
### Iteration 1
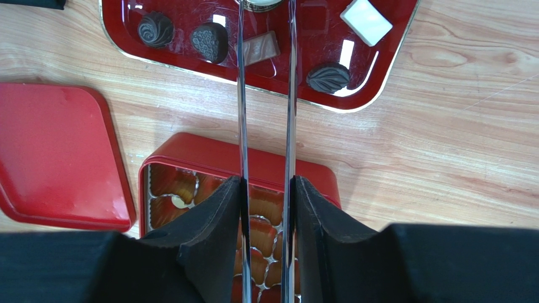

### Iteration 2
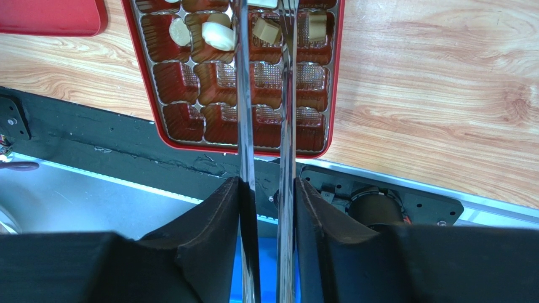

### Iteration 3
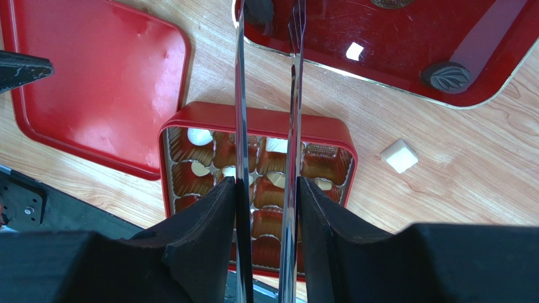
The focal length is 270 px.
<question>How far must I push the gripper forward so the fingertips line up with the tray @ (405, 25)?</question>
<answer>Approx. 15 centimeters.</answer>
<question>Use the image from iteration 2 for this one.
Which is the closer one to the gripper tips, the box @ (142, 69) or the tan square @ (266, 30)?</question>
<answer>The tan square.</answer>
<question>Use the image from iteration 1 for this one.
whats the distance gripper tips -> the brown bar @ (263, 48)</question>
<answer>Approx. 12 centimeters.</answer>
